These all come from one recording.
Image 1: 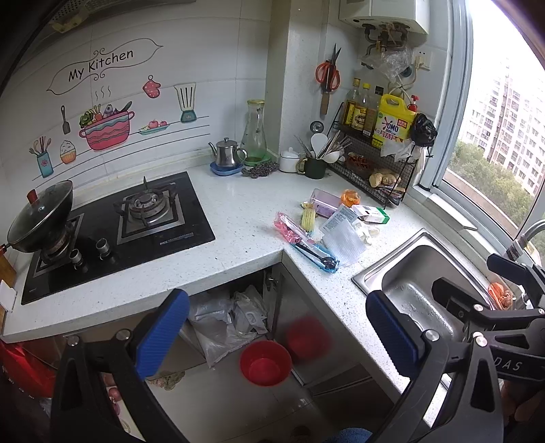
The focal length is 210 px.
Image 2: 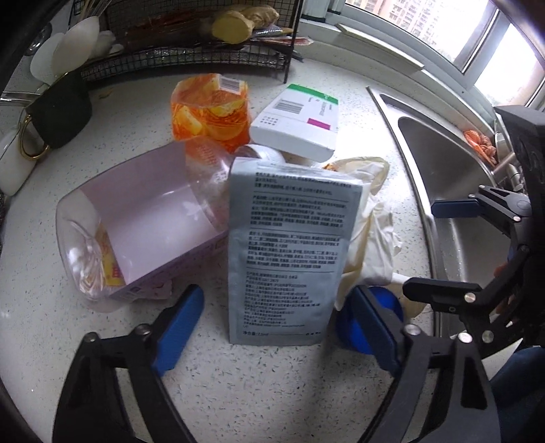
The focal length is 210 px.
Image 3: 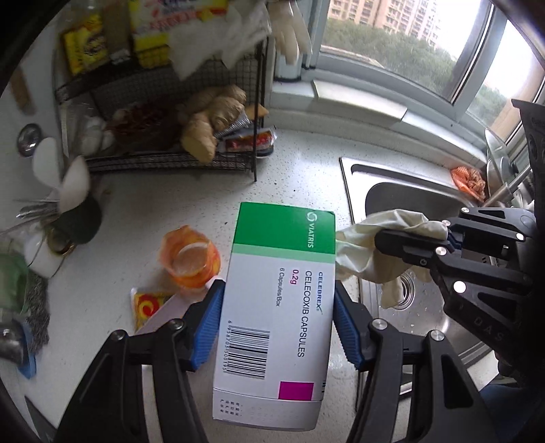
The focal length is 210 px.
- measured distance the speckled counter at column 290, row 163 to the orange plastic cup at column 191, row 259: 22.2cm
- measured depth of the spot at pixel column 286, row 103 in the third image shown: 33.9cm
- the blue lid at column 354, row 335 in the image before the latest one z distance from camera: 10.5cm
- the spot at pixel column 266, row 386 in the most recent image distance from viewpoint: 7.7cm
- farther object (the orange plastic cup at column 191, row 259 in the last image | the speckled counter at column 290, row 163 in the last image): the speckled counter
